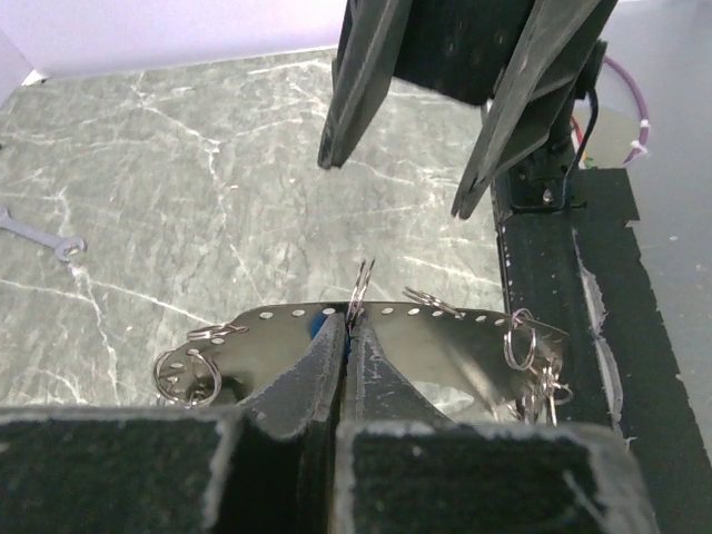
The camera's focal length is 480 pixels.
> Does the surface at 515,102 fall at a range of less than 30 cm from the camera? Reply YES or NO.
YES
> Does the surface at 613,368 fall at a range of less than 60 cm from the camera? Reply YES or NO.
YES
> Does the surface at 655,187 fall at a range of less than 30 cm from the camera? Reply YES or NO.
NO
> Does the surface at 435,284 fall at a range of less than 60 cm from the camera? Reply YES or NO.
YES
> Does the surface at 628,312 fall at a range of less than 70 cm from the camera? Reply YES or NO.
YES
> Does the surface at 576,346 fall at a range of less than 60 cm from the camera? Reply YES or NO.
YES
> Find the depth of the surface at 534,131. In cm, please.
Maybe 16.9 cm.
